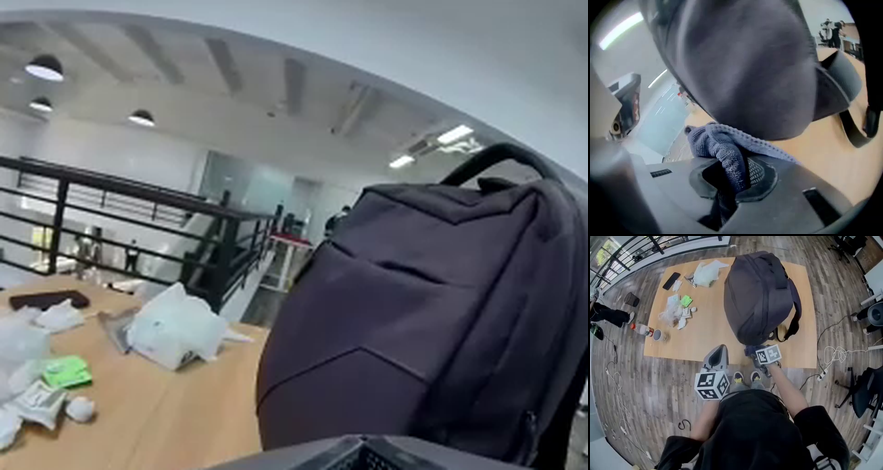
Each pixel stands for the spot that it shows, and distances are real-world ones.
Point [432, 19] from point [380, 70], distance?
The distance from point [432, 19] to point [380, 70] is 0.61 m.
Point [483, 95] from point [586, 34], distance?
The distance from point [483, 95] to point [586, 34] is 1.36 m.
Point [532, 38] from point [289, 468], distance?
The distance from point [532, 38] to point [289, 468] is 3.21 m.
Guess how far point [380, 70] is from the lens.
The camera's distance to point [380, 70] comes out to 2.08 m.
